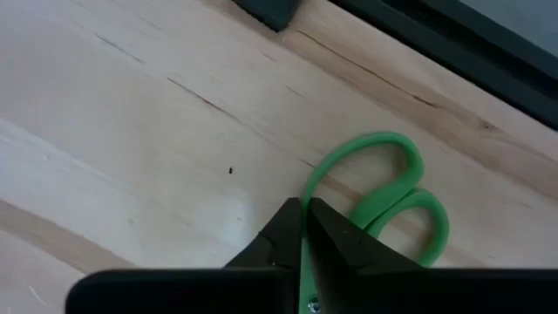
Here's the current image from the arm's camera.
| the green scissors at (384, 201) depth | 0.107 meters |
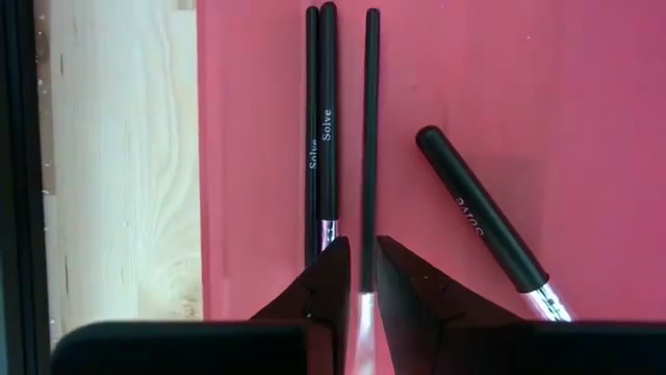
| pixel (368, 184) depth | 0.130 meters |
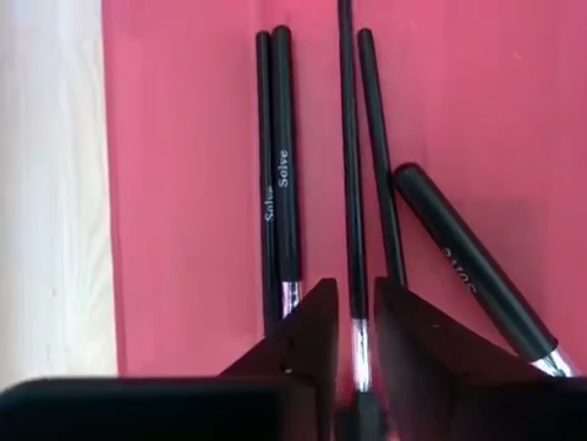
| the paintbrush at (349, 184) depth | 0.125 meters |
